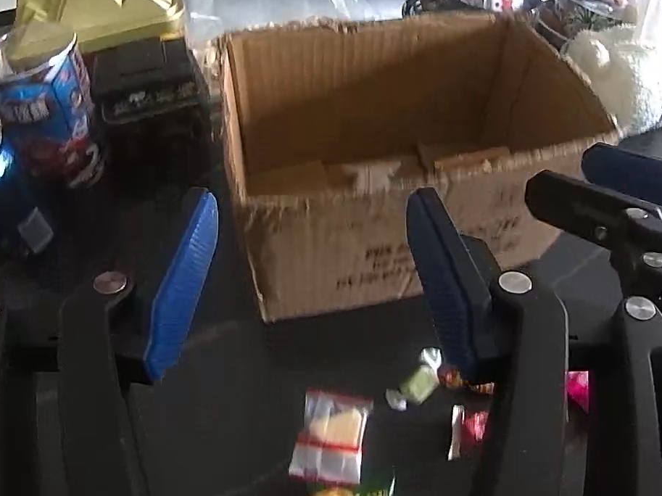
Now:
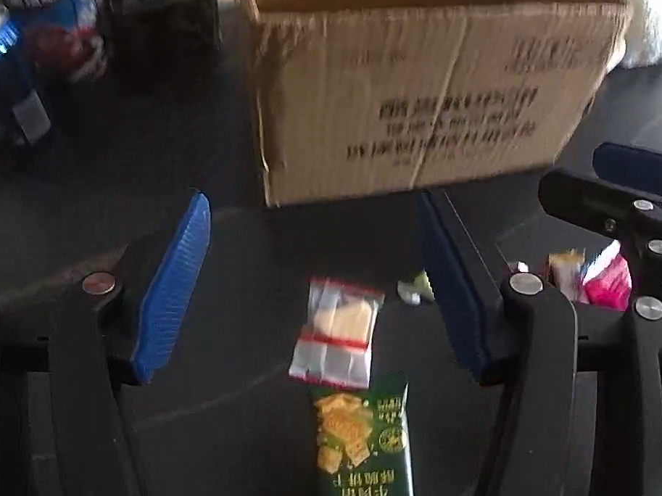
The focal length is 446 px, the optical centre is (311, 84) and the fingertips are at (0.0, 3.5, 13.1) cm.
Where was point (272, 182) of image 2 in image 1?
[267, 306]
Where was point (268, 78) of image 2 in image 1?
[257, 243]
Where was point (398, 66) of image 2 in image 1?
[381, 224]
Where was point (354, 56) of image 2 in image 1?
[338, 223]
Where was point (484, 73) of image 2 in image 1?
[466, 217]
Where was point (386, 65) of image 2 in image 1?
[370, 225]
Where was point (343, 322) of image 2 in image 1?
[336, 429]
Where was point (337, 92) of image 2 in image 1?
[324, 248]
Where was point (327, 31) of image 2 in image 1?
[311, 210]
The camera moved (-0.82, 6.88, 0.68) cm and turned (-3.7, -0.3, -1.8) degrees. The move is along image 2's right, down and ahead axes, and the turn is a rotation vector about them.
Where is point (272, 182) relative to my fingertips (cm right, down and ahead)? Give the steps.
In image 1: (267, 306)
Lens distortion: too large to triangulate
Depth by eye ~ 27.2 cm
Right of the camera = (x - centre x) * depth / focal length = (272 - 311) * 27.2 / 446 = -2.4 cm
Down from the camera = (y - centre y) * depth / focal length = (182 - 84) * 27.2 / 446 = 6.0 cm
From the fingertips = (right, down, depth) - fingertips = (-2.4, 6.0, 27.2) - (0.0, 3.5, 13.1) = (-2.4, 2.5, 14.1) cm
Between the fingers? no
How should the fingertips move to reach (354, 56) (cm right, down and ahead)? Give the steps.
In image 1: (338, 223)
Lens distortion: small
Without the rotation = (338, 223) rotated by (3.7, 0.3, 1.8) degrees = (336, 193)
Parallax in y = 193 - 56 = 137 px
Pixels from centre = 193 - 84 = 109 px
Depth = (focal length * move down - pixels from centre * move ahead) / parallax = (446 * 6.88 - 109 * 0.68) / 137 = (3068.48 - 74.12) / 137 = 2994.36 / 137 = 21.9 cm
Right of the camera = (x - centre x) * depth / focal length = (354 - 311) * 21.9 / 446 = 2.1 cm
Down from the camera = (y - centre y) * depth / focal length = (56 - 84) * 21.9 / 446 = -1.4 cm
From the fingertips = (right, down, depth) - fingertips = (2.1, -1.4, 21.9) - (0.0, 3.5, 13.1) = (2.1, -4.9, 8.8) cm
Between the fingers? no
